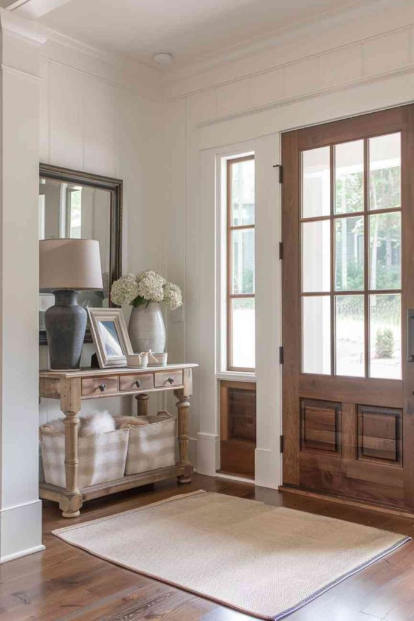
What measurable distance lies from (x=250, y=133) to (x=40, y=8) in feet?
5.46

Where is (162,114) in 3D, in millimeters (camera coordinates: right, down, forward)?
(-325, -1442, 4668)

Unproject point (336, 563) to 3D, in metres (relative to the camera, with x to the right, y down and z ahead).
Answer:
(0.57, 1.10, 2.77)

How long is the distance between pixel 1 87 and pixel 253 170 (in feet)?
6.08

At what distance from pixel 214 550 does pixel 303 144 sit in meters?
2.41

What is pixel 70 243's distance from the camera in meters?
3.47

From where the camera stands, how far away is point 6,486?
9.34 feet

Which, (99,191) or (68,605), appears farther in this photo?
(99,191)

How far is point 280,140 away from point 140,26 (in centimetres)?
110

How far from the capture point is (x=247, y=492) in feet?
12.9

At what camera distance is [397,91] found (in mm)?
3486

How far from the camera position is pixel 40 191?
3.82 metres

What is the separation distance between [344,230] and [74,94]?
193 cm

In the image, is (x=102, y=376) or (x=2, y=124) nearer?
(x=2, y=124)

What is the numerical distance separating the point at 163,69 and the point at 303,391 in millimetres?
2472

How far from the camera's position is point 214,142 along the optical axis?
14.3 ft

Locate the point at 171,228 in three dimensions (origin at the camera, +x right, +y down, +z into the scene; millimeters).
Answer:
(-260, -597, 4613)

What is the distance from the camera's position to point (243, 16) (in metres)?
3.73

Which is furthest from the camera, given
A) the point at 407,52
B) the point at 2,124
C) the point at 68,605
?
the point at 407,52

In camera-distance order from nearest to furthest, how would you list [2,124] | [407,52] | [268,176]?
[2,124] < [407,52] < [268,176]

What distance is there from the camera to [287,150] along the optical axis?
3.98m

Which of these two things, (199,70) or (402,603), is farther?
(199,70)

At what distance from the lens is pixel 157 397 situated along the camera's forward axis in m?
4.62
